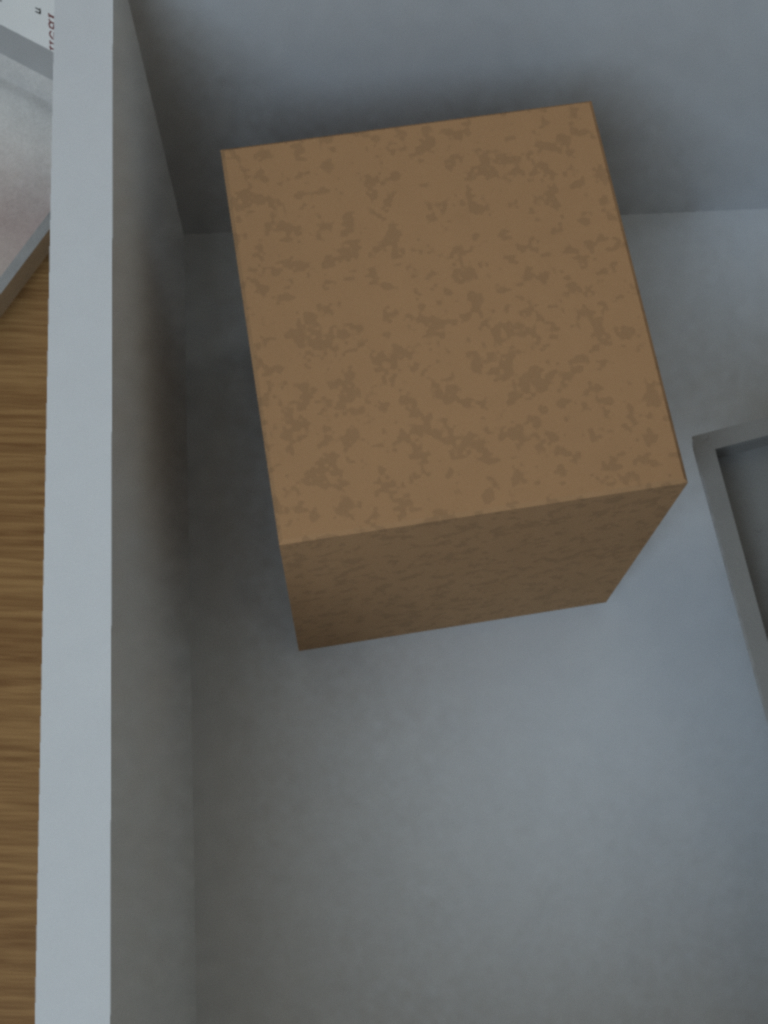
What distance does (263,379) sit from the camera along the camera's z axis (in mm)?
268

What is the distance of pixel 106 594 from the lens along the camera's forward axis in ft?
0.749

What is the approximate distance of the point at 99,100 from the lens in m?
0.259

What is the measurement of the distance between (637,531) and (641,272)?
0.385 ft

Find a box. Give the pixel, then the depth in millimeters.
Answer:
(449,371), 269 millimeters

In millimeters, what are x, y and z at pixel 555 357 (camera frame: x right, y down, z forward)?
(34, -31, 270)

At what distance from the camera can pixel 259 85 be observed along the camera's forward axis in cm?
32.1

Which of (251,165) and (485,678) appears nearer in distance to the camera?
(251,165)

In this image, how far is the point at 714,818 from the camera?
0.334 m

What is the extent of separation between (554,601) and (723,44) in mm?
139

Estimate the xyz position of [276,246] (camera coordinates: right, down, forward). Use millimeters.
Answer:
(-22, -54, 277)

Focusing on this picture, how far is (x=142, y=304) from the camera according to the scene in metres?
0.287

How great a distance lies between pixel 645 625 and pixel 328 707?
8.4 centimetres

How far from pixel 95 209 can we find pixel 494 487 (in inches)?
3.61

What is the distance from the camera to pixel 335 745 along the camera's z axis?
338mm

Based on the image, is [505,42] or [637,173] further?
[637,173]

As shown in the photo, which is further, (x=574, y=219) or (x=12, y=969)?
(x=12, y=969)

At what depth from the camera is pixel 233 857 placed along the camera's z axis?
1.078 feet
